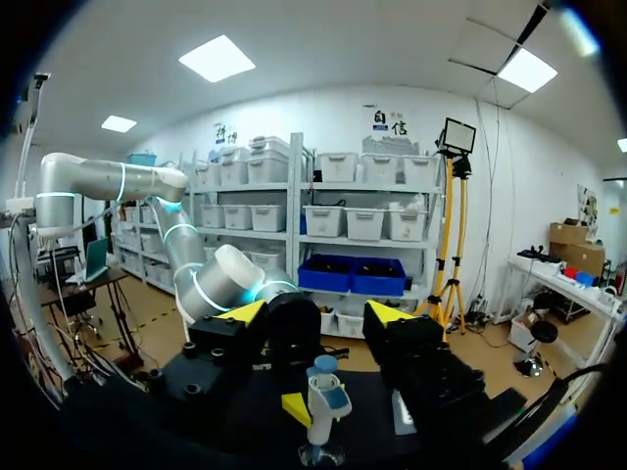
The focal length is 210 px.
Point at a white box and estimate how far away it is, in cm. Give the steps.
Pixel: (364, 220)
Endpoints: (348, 223), (382, 223)
Apparent size = 382 − 348 = 34 px
Physical size ≈ 24.6 cm
Distance from the camera = focal length × physical size / apparent size = 210 × 24.6 / 34 = 151.9 cm
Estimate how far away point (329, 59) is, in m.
1.493
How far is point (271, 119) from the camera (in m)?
2.173
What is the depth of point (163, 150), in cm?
266.8
